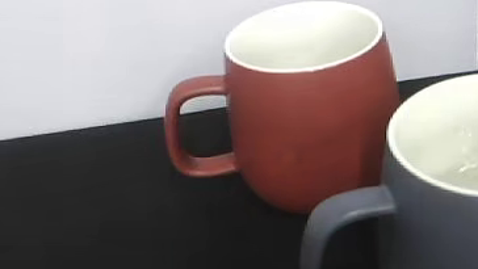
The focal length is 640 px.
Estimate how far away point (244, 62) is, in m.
0.32
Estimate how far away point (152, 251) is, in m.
0.31
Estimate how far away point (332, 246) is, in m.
0.30
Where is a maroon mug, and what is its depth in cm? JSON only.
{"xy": [307, 84], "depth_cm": 27.9}
